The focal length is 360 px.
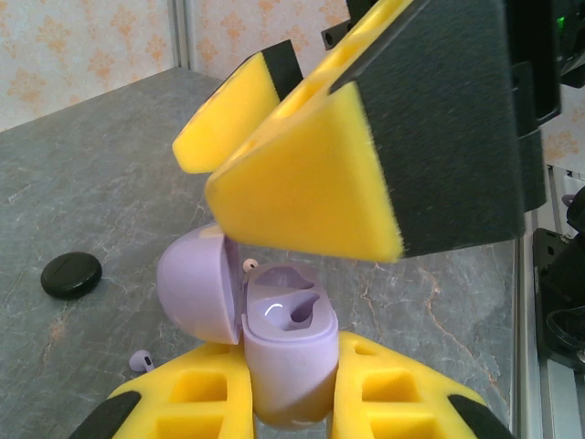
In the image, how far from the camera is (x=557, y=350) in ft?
1.071

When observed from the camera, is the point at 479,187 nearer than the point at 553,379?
Yes

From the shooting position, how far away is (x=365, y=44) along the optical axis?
2.51 inches

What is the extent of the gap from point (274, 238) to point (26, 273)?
0.365 metres

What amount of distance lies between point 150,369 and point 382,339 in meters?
0.199

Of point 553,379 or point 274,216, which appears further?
point 553,379

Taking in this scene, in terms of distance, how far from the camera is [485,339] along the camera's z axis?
0.337m

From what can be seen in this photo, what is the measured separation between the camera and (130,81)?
727 millimetres

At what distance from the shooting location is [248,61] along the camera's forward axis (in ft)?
0.534

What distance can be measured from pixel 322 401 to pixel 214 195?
0.047 m

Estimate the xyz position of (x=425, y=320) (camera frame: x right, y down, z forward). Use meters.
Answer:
(0.133, 0.097, 0.346)

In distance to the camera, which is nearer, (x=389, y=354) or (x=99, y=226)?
(x=389, y=354)

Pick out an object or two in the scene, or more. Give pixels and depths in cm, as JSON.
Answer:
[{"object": "black disc", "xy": [71, 274], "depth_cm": 32.1}, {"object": "lilac charging case", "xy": [291, 352], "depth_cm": 6.6}]

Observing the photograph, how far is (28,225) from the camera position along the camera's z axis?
38.7 cm

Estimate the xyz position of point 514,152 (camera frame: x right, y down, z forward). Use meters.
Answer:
(0.043, -0.013, 0.068)

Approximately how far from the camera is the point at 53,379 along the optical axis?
0.271 meters

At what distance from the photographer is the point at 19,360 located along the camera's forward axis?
0.278 m

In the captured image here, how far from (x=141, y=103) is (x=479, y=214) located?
669mm
